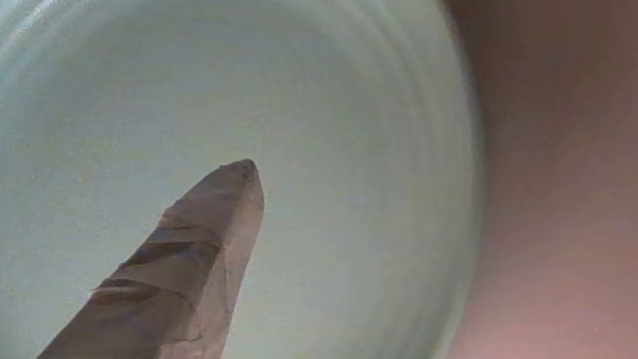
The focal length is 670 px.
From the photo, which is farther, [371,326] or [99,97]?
[99,97]

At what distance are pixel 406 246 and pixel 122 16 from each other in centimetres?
12.7

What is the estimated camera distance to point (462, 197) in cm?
17.2

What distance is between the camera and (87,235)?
0.234 m

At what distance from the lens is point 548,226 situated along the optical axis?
164 millimetres

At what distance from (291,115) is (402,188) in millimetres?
43

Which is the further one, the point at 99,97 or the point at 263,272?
the point at 99,97

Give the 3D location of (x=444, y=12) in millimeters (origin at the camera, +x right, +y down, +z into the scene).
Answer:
(33, -43, 173)

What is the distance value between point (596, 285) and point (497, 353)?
31 millimetres

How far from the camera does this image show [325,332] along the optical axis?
7.46 inches

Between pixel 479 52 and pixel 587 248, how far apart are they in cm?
6.2

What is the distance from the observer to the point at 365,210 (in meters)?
0.190

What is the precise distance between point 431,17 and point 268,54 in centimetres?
5.7

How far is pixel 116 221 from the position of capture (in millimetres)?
230

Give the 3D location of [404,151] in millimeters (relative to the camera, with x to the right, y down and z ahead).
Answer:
(24, -8, 185)

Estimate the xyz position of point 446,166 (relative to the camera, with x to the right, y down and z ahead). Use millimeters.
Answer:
(34, -4, 175)

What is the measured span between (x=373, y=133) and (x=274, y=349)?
0.068 meters

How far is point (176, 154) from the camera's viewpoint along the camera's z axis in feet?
0.733

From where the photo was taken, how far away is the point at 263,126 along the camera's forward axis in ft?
0.690

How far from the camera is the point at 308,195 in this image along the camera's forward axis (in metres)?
0.199

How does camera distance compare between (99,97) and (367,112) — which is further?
(99,97)
